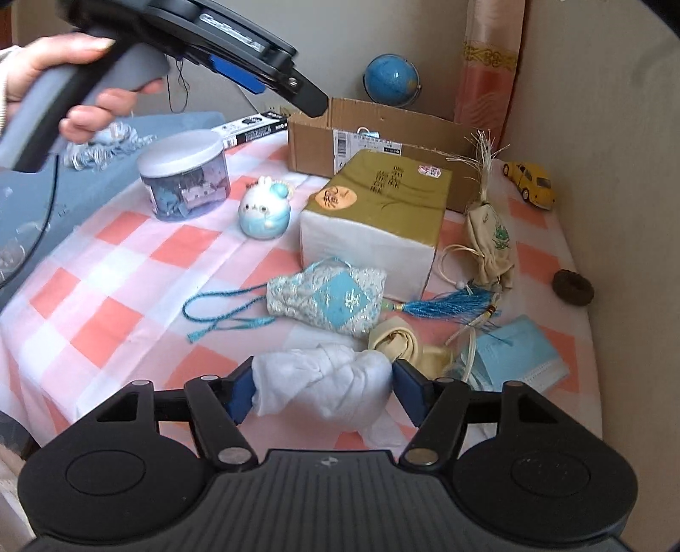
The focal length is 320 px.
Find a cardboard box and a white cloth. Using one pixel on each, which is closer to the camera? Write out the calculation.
Cardboard box: at (426, 139), depth ≈ 39.4 cm
White cloth: at (341, 384), depth ≈ 11.9 cm
Comparison: 11.9 < 39.4
Closer: white cloth
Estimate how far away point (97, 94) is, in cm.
11.8
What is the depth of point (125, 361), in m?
0.188
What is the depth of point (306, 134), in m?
0.325
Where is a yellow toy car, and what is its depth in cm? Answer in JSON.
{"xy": [532, 181], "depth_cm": 35.1}
